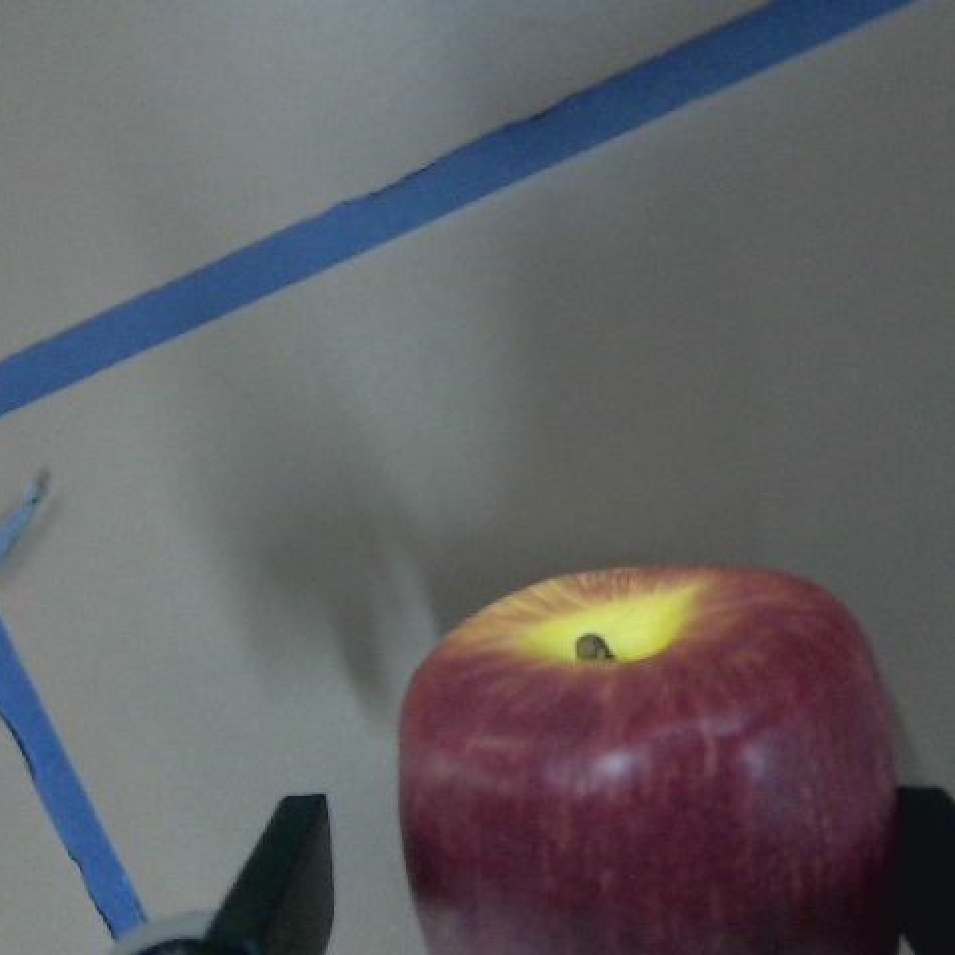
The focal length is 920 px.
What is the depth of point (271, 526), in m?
0.175
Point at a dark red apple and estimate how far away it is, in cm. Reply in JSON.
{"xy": [645, 751], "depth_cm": 11.7}
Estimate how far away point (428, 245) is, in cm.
16.5
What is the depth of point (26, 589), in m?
0.181
